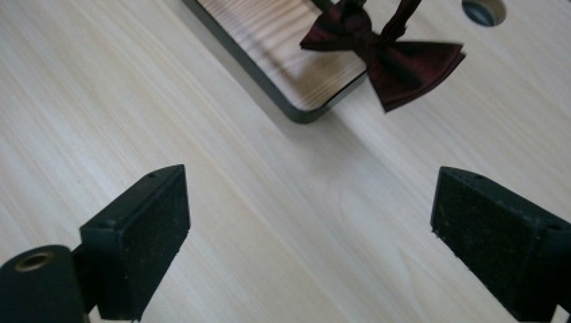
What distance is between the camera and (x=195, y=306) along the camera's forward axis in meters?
0.23

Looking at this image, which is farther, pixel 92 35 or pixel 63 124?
pixel 92 35

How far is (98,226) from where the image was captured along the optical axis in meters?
0.06

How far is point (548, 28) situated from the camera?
30.9 cm

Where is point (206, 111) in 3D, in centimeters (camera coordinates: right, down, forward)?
(-7.0, -4.7, 26.5)

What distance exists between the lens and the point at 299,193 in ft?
0.83

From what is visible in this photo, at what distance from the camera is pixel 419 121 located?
275 mm

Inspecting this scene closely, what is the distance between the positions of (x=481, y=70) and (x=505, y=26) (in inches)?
2.55

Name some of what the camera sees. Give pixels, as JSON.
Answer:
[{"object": "bow tie", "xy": [384, 57]}]

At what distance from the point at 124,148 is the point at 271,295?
17.5 cm

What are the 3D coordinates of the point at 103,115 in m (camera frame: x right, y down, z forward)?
(-0.161, -0.042, 0.259)

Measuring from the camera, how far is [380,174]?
26.1cm

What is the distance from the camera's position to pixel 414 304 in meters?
0.23

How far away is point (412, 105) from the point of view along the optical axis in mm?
279

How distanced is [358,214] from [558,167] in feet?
0.64

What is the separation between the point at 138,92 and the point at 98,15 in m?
0.10

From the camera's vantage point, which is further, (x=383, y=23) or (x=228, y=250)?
(x=383, y=23)

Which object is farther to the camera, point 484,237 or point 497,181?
point 497,181
